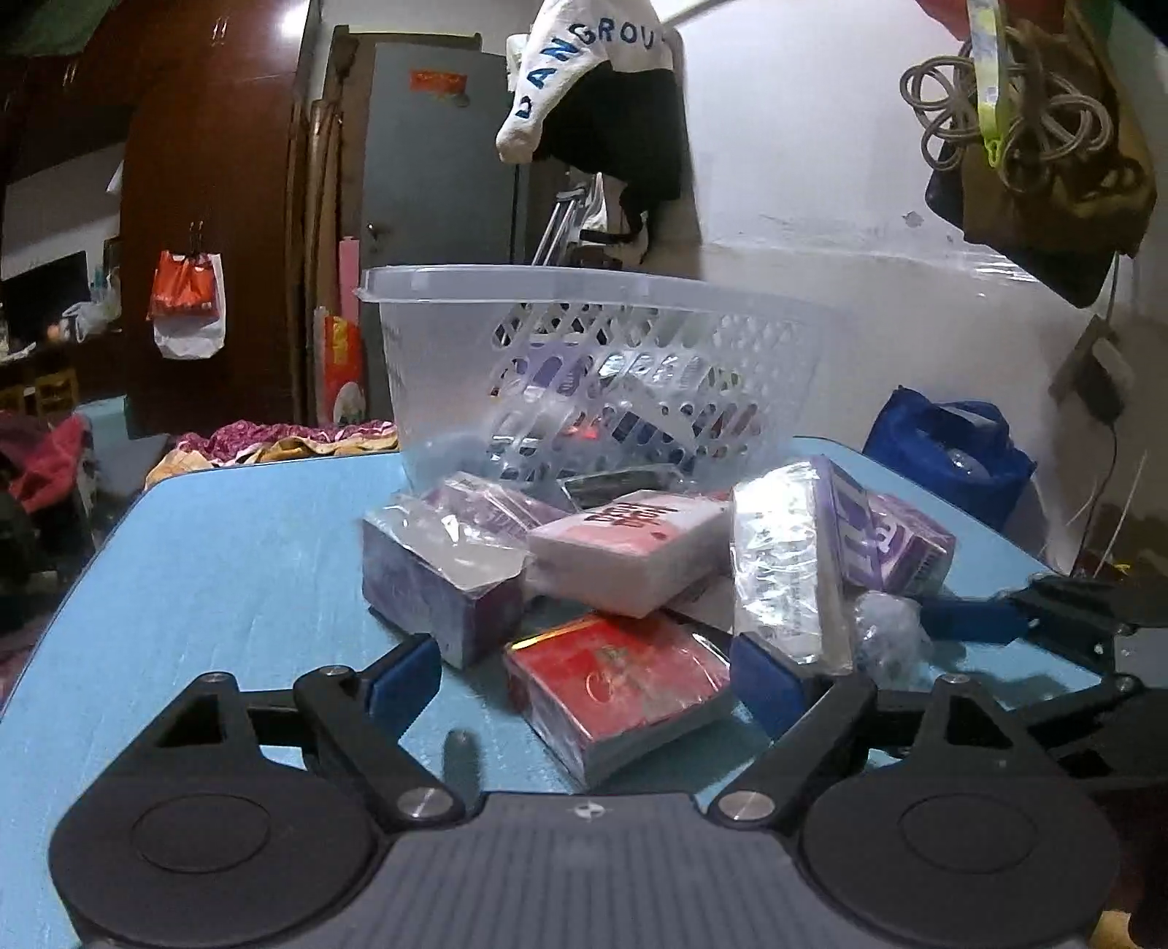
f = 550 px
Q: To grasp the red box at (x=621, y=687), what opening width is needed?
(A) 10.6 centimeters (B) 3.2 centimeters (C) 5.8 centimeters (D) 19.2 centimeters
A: (C) 5.8 centimeters
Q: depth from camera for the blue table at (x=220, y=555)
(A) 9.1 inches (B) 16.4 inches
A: (A) 9.1 inches
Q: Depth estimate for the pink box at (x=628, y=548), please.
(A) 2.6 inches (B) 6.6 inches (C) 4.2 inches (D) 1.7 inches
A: (B) 6.6 inches
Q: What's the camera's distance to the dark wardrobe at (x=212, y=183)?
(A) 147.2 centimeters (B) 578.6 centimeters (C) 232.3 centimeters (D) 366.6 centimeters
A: (A) 147.2 centimeters
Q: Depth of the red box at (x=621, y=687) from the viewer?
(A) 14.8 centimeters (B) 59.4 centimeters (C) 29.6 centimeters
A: (A) 14.8 centimeters
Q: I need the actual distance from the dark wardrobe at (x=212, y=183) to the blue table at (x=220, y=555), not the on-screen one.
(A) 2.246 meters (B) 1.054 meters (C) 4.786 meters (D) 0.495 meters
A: (A) 2.246 meters
